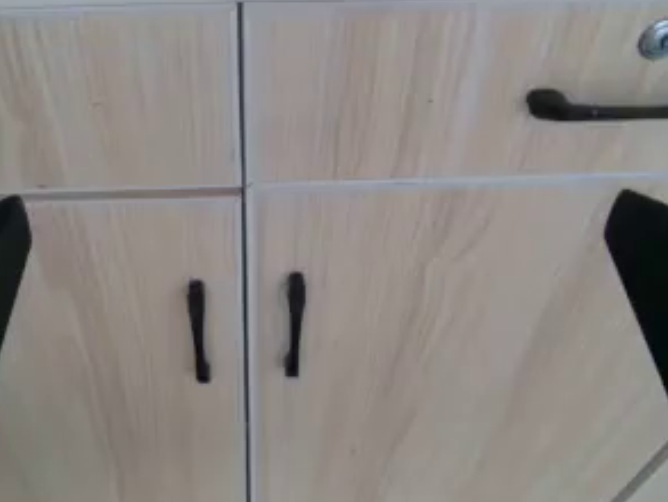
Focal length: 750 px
[INFO] pixel (71, 361)/pixel (324, 231) farther from lens: pixel (71, 361)
[INFO] depth at pixel (235, 450) (cm): 80
[INFO] spatial distance pixel (336, 21) to pixel (470, 229) (cm): 21
